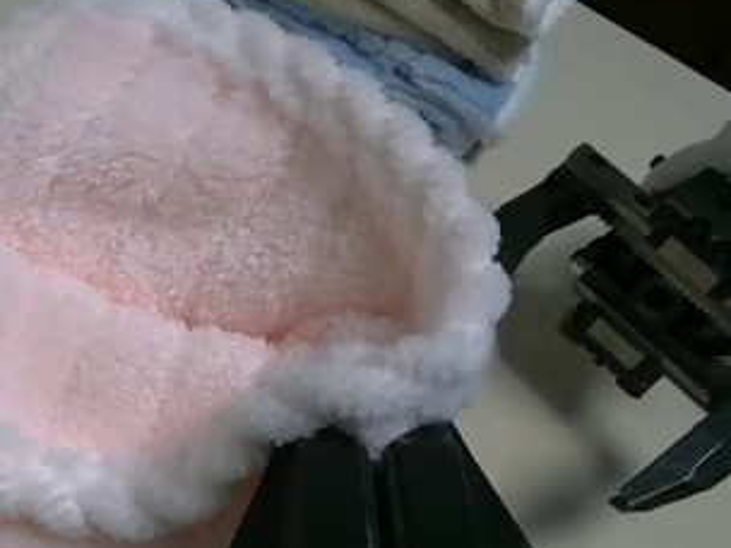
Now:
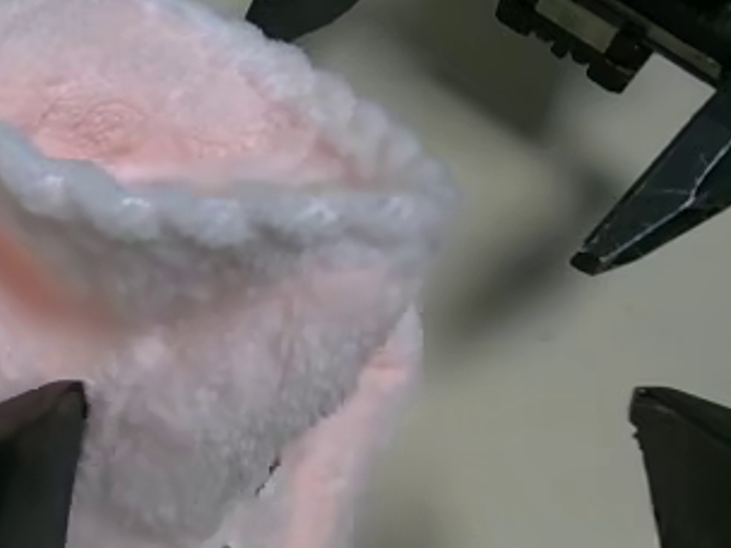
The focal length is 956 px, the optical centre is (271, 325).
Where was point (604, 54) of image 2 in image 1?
[630, 370]
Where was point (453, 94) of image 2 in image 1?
[514, 372]
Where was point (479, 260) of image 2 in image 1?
[526, 494]
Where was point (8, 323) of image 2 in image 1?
hidden
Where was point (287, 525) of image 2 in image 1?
out of view
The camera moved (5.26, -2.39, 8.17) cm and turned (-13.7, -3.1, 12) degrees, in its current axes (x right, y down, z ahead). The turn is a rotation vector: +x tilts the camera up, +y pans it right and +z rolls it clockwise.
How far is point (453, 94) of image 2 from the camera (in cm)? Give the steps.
Same point in image 1: (514, 372)
Lens distortion: small
Corrected for the turn = (514, 372) rotated by (13.7, 3.1, -12) degrees = (556, 82)
Parallax in x = 556 - 453 = 103 px
Pixels from centre = 556 - 271 = 285 px
Depth = (focal length × move right - pixels from centre × move ahead) / parallax = (956 × 5.26 - 285 × 8.17) / 103 = (5028.56 - 2328.45) / 103 = 2700.11 / 103 = 26.2 cm
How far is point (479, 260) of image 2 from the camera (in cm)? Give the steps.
Same point in image 1: (526, 494)
Lens distortion: small
Corrected for the turn = (526, 494) rotated by (13.7, 3.1, -12) degrees = (586, 203)
Parallax in x = 586 - 479 = 107 px
Pixels from centre = 586 - 271 = 315 px
Depth = (focal length × move right - pixels from centre × move ahead) / parallax = (956 × 5.26 - 315 × 8.17) / 107 = (5028.56 - 2573.55) / 107 = 2455.01 / 107 = 22.9 cm
